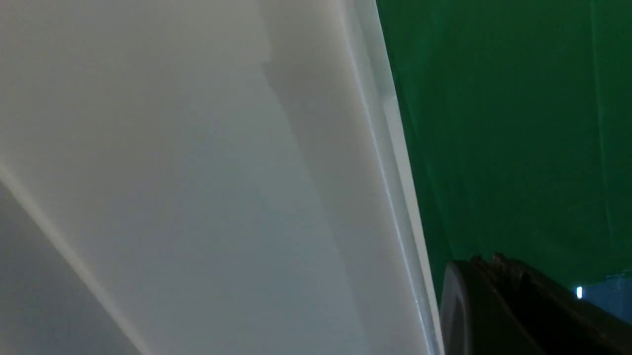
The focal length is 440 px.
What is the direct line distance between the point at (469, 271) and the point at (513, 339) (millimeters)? 26 mm
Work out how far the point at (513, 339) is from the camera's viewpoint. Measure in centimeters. 8.3 cm
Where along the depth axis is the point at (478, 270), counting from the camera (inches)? 4.2 in
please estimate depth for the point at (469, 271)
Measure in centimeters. 10.8 cm
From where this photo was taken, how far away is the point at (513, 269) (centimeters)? 10.8 cm
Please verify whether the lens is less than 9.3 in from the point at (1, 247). Yes
